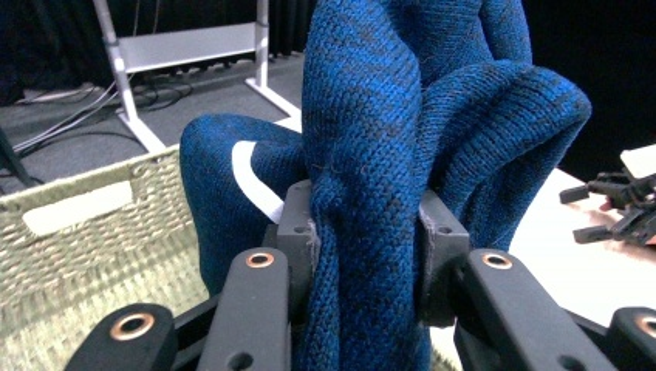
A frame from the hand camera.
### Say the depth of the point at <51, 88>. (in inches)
Its depth is about 68.5 in.

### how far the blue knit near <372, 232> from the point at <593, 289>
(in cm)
~49.5 cm

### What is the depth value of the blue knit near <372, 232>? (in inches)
Maybe 3.0 in.

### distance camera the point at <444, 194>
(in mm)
Depth: 94 mm.

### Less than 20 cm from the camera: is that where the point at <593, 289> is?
No

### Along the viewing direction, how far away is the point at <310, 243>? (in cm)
Depth: 7.6 cm.

